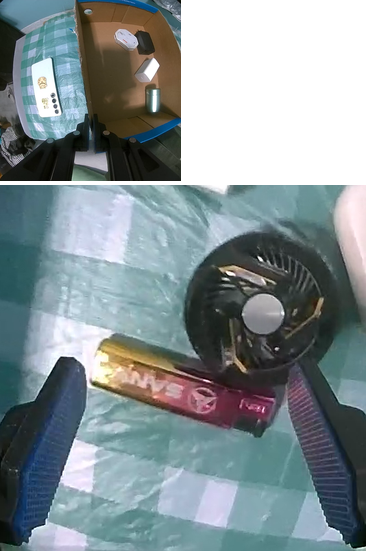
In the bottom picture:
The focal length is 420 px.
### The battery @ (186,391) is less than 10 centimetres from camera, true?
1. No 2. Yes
1

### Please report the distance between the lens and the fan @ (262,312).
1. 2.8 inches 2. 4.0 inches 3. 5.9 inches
3

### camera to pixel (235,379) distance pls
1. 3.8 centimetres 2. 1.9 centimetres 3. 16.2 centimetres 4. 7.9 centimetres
3

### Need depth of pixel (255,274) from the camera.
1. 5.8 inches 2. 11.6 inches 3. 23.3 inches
1

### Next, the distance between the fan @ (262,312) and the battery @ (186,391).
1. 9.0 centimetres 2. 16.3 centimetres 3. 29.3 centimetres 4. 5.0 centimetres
4

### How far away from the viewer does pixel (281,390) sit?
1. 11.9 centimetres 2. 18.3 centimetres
2

